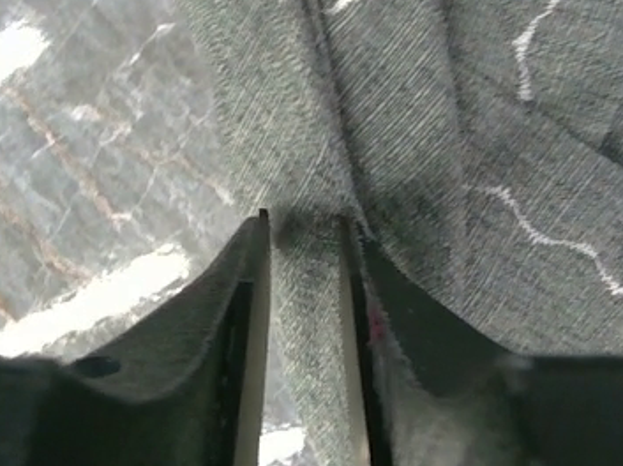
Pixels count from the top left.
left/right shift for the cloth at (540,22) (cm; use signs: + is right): +5.0
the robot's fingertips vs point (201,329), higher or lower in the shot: higher
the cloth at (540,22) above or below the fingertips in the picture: above
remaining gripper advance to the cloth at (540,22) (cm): 3.1
